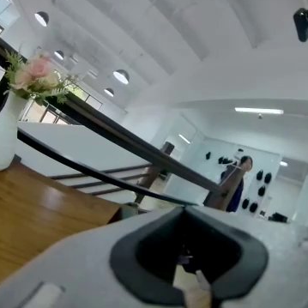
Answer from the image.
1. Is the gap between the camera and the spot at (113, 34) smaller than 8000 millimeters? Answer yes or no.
yes
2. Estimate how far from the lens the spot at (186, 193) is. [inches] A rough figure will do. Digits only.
161
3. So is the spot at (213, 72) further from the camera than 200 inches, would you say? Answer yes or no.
no
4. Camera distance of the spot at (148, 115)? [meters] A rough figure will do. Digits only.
4.61
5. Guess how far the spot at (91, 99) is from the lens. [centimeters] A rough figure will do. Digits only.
660
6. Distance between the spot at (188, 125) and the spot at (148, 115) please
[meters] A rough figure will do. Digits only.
1.53
